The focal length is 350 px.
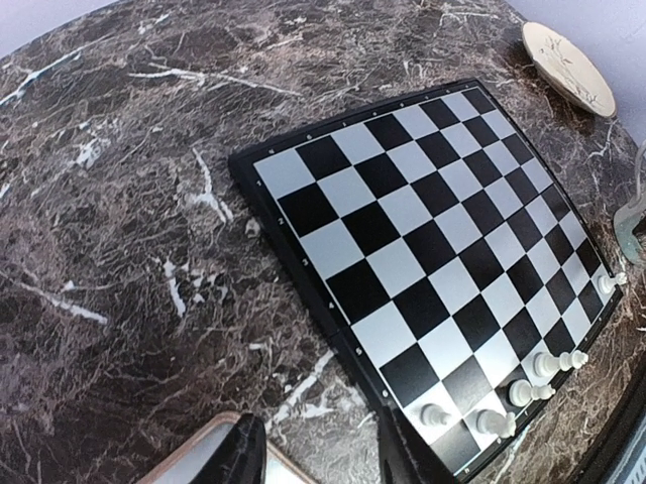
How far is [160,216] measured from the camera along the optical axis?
0.232m

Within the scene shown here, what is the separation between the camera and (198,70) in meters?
0.286

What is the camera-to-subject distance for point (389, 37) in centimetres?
34.4

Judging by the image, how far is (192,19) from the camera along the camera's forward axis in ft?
1.030

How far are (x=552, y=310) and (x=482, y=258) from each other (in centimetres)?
8.1

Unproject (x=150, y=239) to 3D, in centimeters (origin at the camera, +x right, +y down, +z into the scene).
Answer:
(-11.4, -0.3, 22.5)

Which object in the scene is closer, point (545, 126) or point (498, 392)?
point (498, 392)

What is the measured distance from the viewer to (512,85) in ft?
1.172

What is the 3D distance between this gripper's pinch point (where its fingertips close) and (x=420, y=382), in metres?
0.131

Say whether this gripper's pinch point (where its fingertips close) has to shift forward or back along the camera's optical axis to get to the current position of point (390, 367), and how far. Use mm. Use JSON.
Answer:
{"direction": "forward", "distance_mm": 110}

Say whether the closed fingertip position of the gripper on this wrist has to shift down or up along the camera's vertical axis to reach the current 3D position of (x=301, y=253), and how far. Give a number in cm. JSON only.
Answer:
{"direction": "up", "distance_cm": 4.7}

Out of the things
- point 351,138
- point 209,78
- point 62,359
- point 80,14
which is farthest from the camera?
point 80,14

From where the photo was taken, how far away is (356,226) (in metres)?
0.233

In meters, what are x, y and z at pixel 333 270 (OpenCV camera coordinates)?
(0.012, 0.017, 0.220)

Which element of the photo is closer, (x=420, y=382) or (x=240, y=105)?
(x=420, y=382)

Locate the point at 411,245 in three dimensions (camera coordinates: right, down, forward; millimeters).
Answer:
(67, 2, 234)

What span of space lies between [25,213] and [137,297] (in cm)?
13.2

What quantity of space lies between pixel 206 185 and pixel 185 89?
106 mm

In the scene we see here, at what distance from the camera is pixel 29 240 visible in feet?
0.681

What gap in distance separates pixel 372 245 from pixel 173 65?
0.252 m

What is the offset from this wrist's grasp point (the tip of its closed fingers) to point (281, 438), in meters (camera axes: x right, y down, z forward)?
(-0.023, 0.068, 0.100)

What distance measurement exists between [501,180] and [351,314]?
0.181 meters

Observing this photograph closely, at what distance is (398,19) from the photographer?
36.4 cm

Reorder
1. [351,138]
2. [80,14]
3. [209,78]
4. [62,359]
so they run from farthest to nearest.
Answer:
[80,14] > [209,78] > [351,138] > [62,359]

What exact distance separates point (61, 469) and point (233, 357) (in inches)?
6.13

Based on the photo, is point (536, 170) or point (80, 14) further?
point (80, 14)

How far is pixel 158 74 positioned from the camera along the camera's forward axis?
27.9 centimetres
